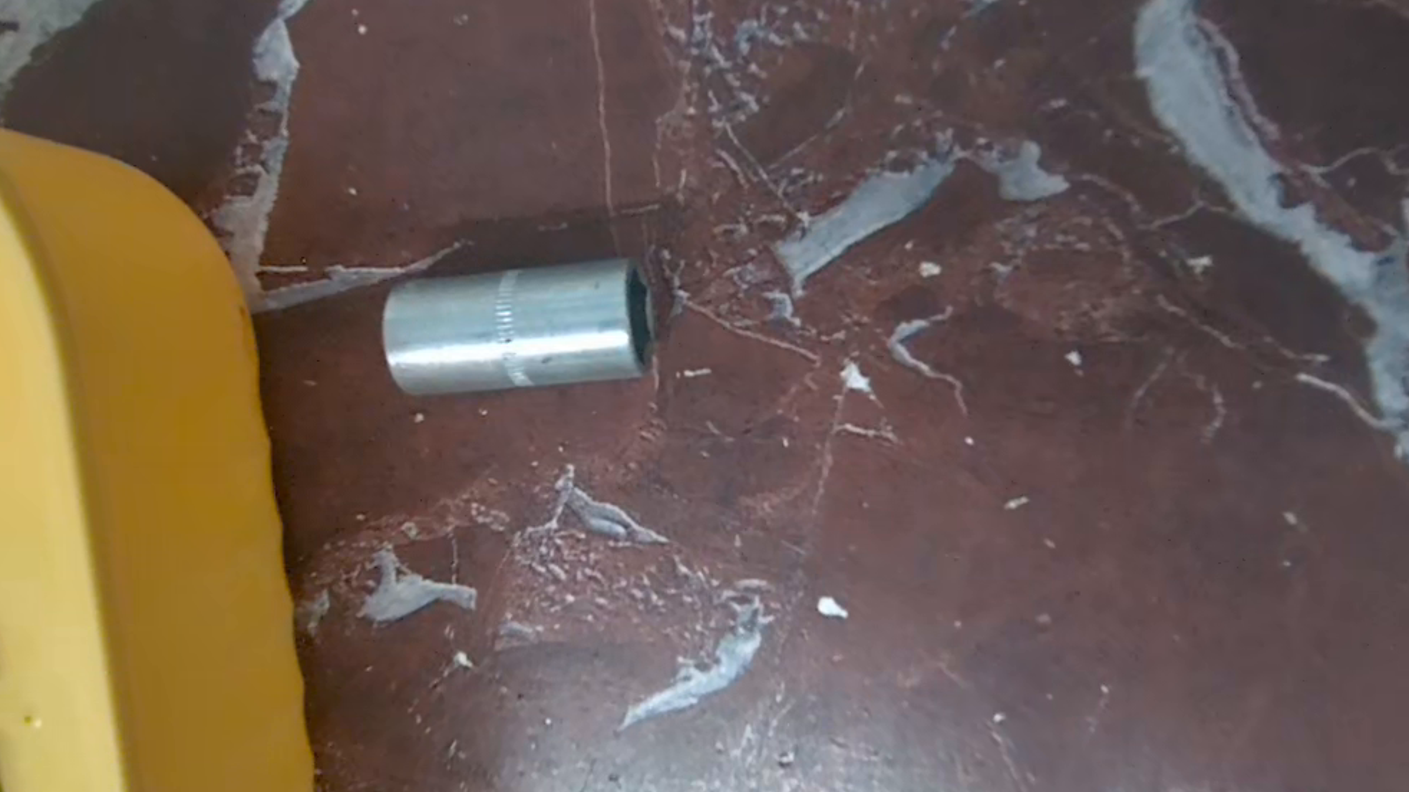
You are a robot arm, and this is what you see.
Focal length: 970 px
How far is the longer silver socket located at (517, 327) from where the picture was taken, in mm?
169

